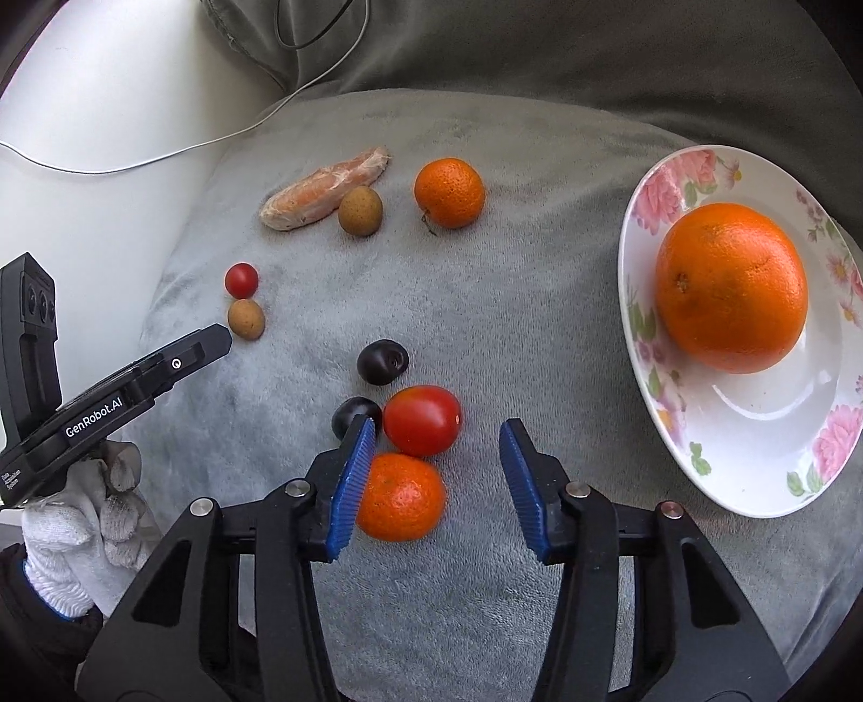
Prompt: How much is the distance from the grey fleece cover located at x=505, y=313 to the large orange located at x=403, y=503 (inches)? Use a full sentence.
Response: As the crow flies, the grey fleece cover located at x=505, y=313 to the large orange located at x=403, y=503 is 3.7 in.

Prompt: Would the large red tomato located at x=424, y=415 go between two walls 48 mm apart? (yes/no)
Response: yes

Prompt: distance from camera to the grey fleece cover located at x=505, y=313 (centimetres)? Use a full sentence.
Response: From the viewpoint of this photo, the grey fleece cover located at x=505, y=313 is 15.1 cm away.

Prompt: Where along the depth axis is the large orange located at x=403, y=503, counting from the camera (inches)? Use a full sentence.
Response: The large orange located at x=403, y=503 sits 4.6 in from the camera.

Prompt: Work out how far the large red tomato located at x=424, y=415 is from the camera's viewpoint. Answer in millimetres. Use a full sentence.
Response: In camera coordinates, the large red tomato located at x=424, y=415 has a depth of 129 mm.

